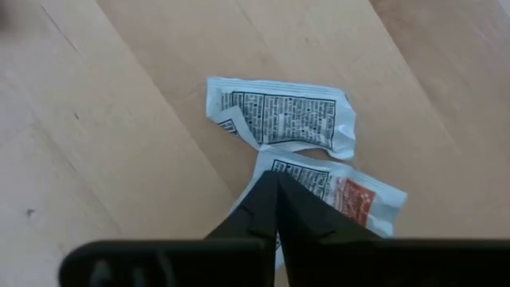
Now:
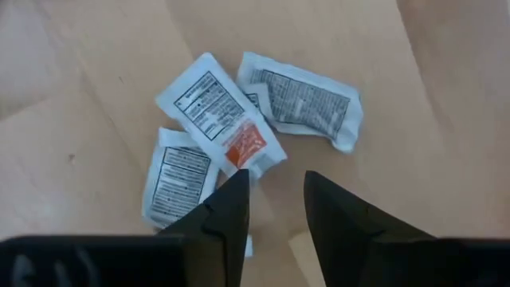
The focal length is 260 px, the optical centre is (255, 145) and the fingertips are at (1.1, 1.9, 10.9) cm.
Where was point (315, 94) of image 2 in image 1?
[295, 105]
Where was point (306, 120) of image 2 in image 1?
[293, 135]
